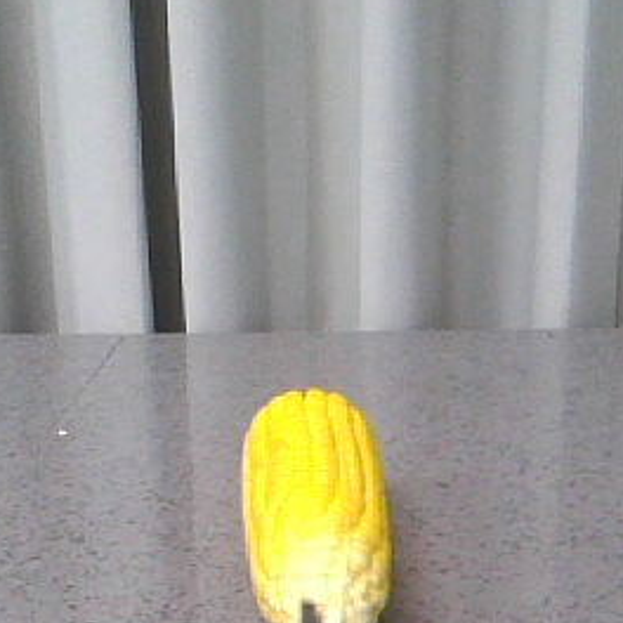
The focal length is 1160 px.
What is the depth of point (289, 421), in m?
0.43
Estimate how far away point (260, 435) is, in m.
0.43
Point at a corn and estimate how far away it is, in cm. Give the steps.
Pixel: (315, 484)
Edges: (244, 527), (389, 508)
Size in pixels = √((389 − 244)² + (527 − 508)²) = 146 px
Real size ≈ 4.7 cm
Depth = focal length × real size ÷ size in pixels = 1160 × 4.7 ÷ 146 = 37.3 cm
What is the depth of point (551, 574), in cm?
40.3
